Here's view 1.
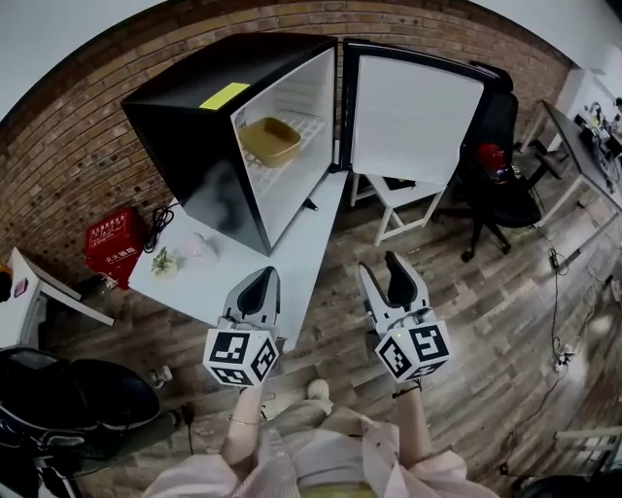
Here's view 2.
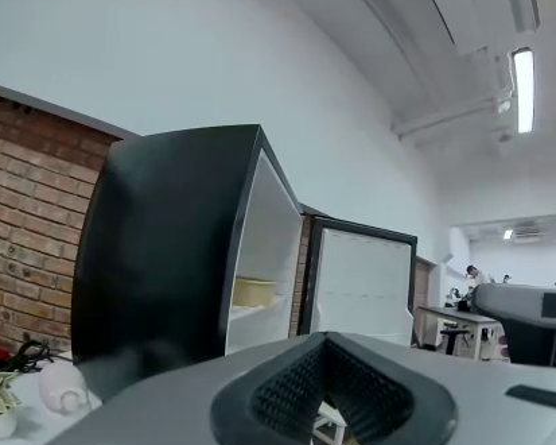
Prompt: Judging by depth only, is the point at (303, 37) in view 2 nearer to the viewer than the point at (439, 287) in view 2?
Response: Yes.

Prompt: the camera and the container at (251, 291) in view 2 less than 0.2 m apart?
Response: No.

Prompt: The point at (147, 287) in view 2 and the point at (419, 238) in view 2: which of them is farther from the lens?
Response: It would be the point at (419, 238) in view 2.

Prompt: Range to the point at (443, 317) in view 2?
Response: 1.65 m from the camera.

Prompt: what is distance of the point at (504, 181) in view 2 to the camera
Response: Maybe 1.91 m.

